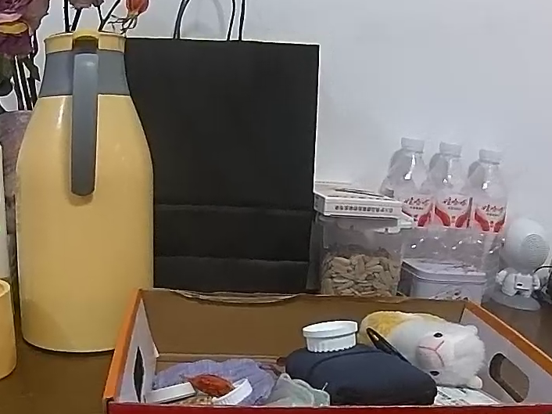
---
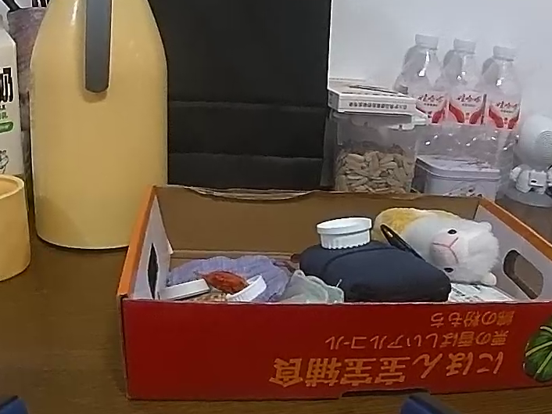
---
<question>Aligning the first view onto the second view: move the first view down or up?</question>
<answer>Up</answer>
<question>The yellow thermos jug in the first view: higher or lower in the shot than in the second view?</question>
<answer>Lower</answer>
